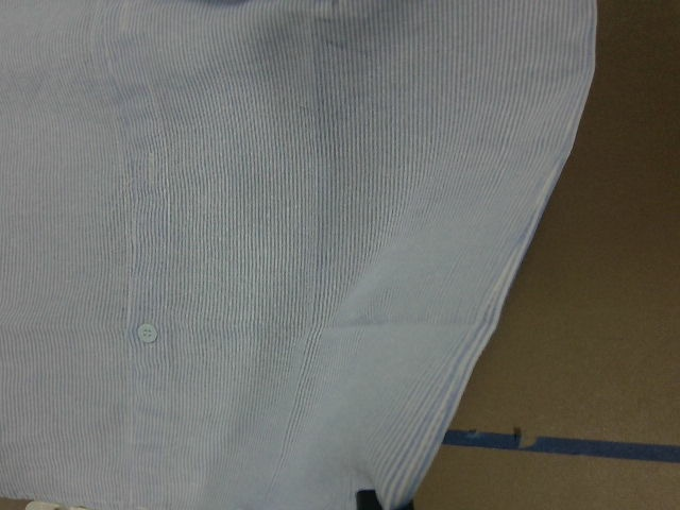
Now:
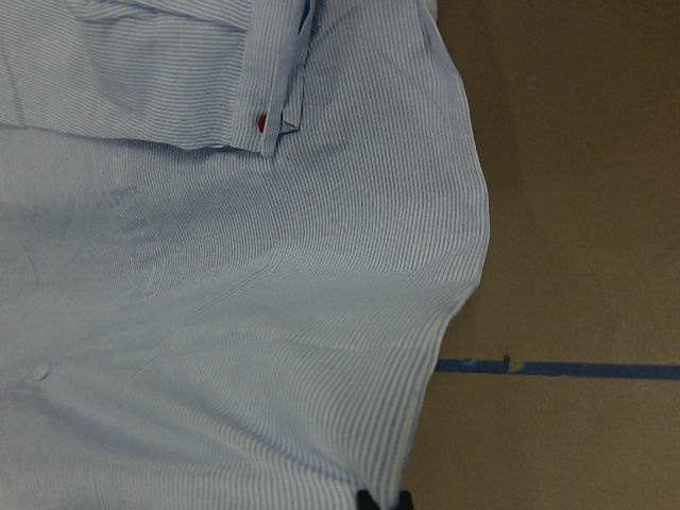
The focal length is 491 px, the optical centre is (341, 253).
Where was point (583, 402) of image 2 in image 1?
[603, 487]
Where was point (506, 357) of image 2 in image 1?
[516, 430]
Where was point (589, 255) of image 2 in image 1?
[616, 317]
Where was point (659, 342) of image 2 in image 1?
out of view
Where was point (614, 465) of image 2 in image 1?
out of view
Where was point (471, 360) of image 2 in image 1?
[476, 432]
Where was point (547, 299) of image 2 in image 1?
[567, 364]
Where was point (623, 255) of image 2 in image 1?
[653, 319]
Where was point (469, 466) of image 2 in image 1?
out of view
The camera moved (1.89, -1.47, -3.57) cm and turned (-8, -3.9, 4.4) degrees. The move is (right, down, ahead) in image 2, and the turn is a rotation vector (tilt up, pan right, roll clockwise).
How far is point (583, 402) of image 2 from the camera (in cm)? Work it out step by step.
Match in image 1: (603, 487)
Lens distortion: small
With the camera's turn undone = (603, 487) rotated by (8, 3.9, -4.4) degrees = (647, 394)
Parallax in x = 647 - 583 = 64 px
Pixels from centre = 647 - 341 = 306 px
Depth = (focal length · move right - pixels from centre · move ahead) / parallax = (491 · 1.89 - 306 · (-3.57)) / 64 = (927.99 - (-1092.42)) / 64 = 2020.41 / 64 = 31.6 cm
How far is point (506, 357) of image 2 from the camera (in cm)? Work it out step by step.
Match in image 1: (516, 430)
Lens distortion: small
With the camera's turn undone = (516, 430) rotated by (8, 3.9, -4.4) degrees = (558, 345)
Parallax in x = 558 - 506 = 52 px
Pixels from centre = 558 - 341 = 217 px
Depth = (focal length · move right - pixels from centre · move ahead) / parallax = (491 · 1.89 - 217 · (-3.57)) / 52 = (927.99 - (-774.69)) / 52 = 1702.68 / 52 = 32.7 cm
